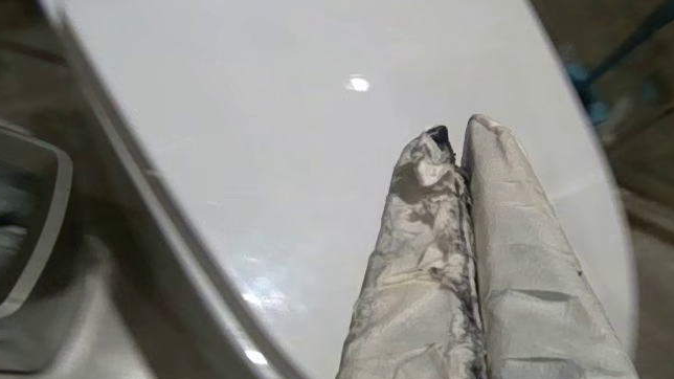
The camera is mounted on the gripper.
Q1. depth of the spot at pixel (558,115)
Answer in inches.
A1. 23.4

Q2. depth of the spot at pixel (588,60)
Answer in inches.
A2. 38.5

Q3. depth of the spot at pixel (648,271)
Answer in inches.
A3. 40.3

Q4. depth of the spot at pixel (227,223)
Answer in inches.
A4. 20.0

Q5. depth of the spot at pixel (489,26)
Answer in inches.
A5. 24.2

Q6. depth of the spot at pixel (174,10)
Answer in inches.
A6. 22.1

